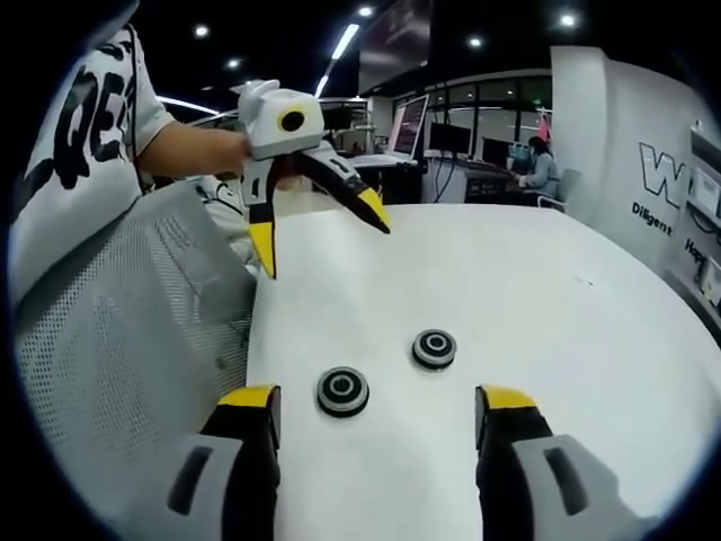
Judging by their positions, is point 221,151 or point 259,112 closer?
point 259,112

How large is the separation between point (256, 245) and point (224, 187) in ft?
2.609

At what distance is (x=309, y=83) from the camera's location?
3122mm

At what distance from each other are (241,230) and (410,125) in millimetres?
670

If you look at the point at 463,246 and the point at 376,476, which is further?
the point at 463,246

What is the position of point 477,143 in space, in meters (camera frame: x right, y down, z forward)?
(1.634, -2.058, 3.017)

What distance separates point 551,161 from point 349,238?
2122mm

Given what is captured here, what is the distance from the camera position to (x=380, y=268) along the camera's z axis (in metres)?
0.362

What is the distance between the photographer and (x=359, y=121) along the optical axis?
3365 millimetres

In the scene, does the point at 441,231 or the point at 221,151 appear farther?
the point at 441,231

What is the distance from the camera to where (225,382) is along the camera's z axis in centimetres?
19.5

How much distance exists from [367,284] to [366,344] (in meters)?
0.108

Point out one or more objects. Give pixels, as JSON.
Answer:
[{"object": "mesh chair", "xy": [125, 327]}]

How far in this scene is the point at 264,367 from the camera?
0.672 feet

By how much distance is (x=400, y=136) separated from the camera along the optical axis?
77.1cm

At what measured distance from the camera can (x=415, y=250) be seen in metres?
0.415

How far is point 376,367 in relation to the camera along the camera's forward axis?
0.698 feet

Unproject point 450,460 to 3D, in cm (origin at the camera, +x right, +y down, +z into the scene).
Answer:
(5.9, 13.8, 13.3)
